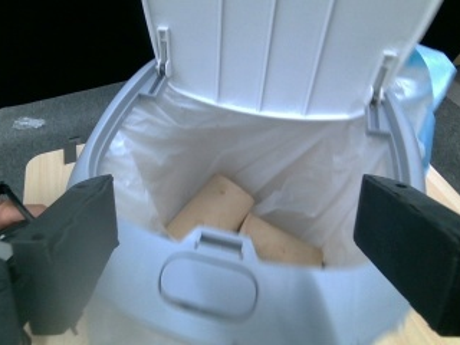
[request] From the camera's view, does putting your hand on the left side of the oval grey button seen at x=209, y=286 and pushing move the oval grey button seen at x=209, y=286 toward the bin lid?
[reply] yes
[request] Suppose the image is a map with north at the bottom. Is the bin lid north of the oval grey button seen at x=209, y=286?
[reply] no
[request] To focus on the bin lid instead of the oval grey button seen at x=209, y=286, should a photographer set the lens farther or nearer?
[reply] farther
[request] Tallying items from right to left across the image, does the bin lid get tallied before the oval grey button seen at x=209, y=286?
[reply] yes
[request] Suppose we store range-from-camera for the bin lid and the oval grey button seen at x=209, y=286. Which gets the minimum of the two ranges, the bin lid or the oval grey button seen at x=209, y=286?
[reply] the oval grey button
